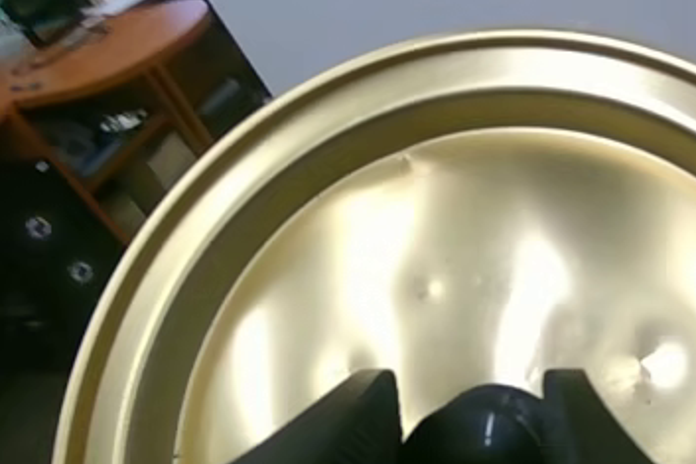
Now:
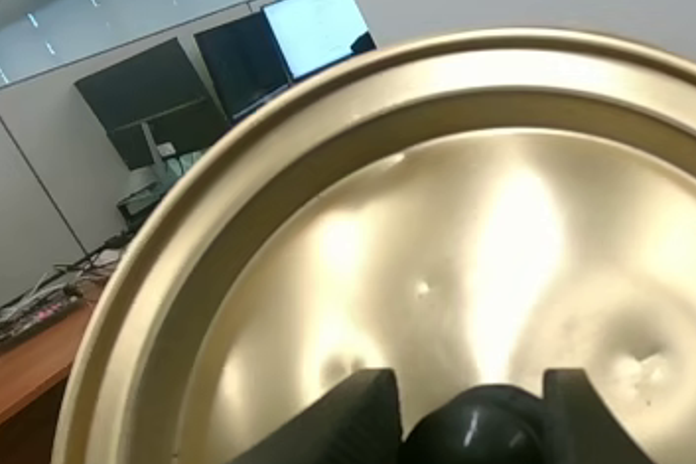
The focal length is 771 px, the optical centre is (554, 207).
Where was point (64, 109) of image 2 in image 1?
out of view
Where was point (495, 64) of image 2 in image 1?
moved
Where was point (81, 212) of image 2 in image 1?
out of view
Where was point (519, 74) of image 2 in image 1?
moved
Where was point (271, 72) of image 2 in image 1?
out of view
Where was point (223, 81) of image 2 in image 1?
out of view
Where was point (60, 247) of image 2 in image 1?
out of view
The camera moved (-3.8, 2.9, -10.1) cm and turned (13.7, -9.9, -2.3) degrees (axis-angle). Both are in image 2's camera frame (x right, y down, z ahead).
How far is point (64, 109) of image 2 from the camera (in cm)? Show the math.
Same point in image 1: out of view, so can't triangulate
Estimated depth: about 358.5 cm
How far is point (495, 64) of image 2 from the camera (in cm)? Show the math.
Same point in image 1: it moved, so can't triangulate
Estimated depth: about 15.0 cm
